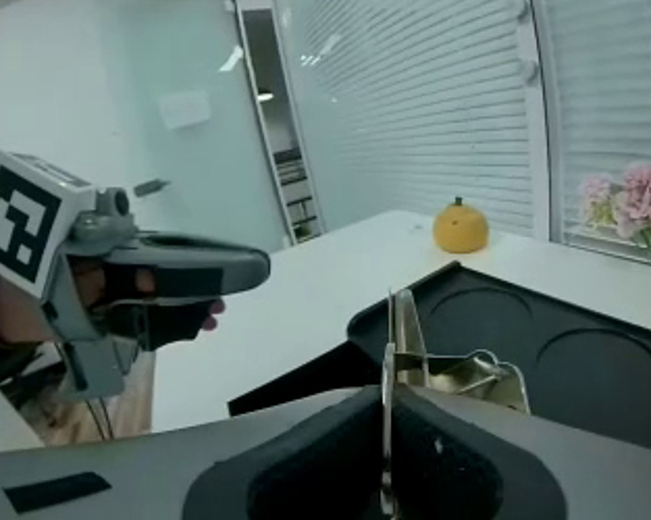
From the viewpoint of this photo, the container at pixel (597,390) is 14 centimetres away.
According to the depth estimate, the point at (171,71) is 159 centimetres from the camera.
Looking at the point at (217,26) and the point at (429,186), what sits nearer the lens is the point at (429,186).
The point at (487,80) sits 44 centimetres from the camera.
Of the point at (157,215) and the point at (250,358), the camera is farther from the point at (157,215).
